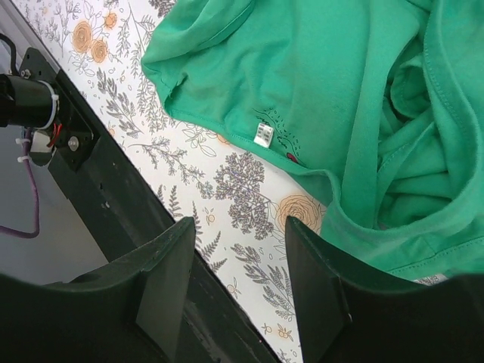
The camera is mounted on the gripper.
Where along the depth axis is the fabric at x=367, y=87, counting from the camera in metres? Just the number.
0.163

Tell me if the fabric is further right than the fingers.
Yep.

